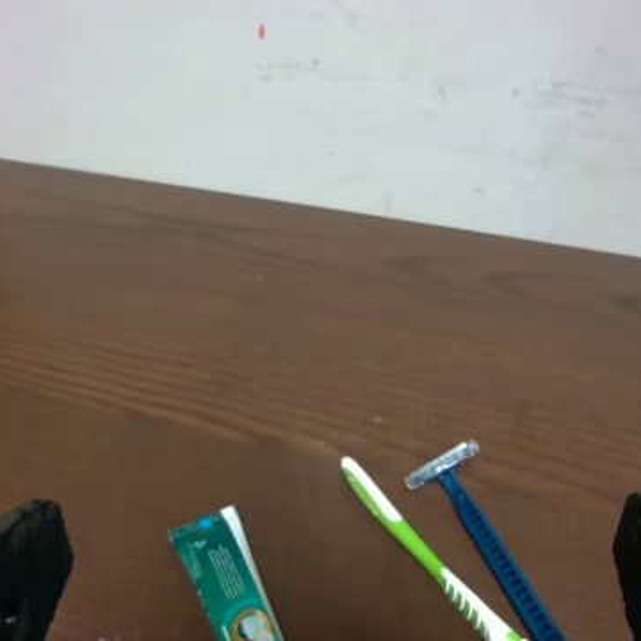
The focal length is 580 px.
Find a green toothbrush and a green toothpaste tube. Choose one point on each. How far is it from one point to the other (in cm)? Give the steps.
Green toothbrush: at (479, 615), depth ≈ 24.5 cm
Green toothpaste tube: at (210, 543), depth ≈ 26.4 cm
Difference across the image ≈ 12.0 cm
Depth difference = 26.4 − 24.5 = 1.9 cm
Total distance = √(difference across the image² + depth difference²) = √(12.0² + 1.9²) = 12.1 cm
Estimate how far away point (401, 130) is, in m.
0.563
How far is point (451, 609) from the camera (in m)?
0.257
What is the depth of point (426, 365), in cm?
40.6
